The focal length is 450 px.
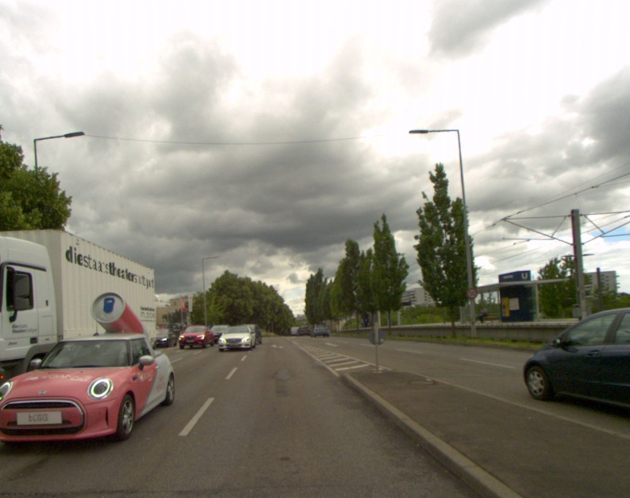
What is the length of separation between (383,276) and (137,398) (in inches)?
1266

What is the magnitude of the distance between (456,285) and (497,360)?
11004 mm

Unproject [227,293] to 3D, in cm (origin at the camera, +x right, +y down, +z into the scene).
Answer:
(-1485, 746, 7383)

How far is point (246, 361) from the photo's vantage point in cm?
1818

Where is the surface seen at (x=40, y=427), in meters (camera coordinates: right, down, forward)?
(-3.23, 2.07, 4.74)

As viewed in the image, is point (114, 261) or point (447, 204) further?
point (447, 204)

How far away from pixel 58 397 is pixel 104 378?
821mm

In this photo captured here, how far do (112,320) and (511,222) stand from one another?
24.9 meters

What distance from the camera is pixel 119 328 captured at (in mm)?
7266

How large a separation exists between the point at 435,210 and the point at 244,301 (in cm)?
4963

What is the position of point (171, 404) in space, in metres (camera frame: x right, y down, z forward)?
(-2.74, 2.93, 8.00)

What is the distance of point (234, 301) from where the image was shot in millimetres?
73343

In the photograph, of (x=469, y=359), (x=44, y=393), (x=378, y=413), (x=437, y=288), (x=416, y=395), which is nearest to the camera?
(x=44, y=393)

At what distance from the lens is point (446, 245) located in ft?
89.4

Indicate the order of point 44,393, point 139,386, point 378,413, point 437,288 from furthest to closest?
point 437,288, point 378,413, point 139,386, point 44,393

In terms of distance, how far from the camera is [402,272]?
37.9 metres

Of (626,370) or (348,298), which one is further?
(348,298)

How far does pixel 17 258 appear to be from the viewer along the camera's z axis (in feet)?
25.9

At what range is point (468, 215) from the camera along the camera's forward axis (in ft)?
92.4

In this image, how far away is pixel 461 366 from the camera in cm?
1422

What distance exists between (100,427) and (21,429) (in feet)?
2.82

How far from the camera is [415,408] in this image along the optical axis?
733cm

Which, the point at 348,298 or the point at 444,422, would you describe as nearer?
the point at 444,422
